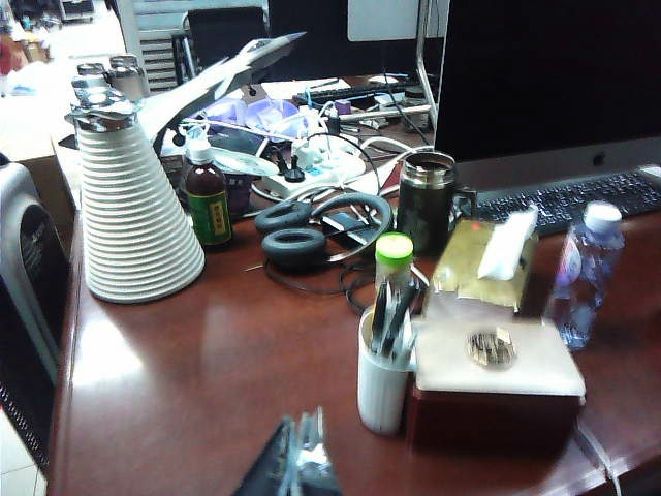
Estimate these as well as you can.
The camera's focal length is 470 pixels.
The range from the camera to pixel (643, 312) is 637 millimetres.
Pixel (531, 173) has a depth from the camera of 805 millimetres.
Pixel (14, 349) lies at roughly 620 millimetres from the camera.
